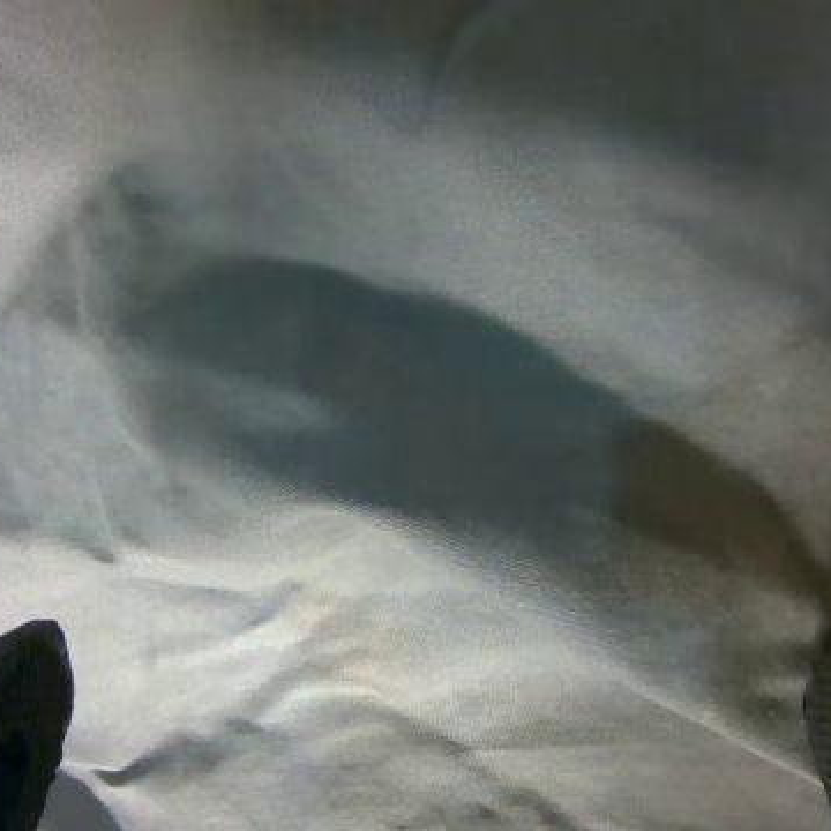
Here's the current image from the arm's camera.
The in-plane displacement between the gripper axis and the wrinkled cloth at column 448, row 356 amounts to 0.1 centimetres to the right and 3.1 centimetres up.
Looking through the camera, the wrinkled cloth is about 11.5 centimetres away.
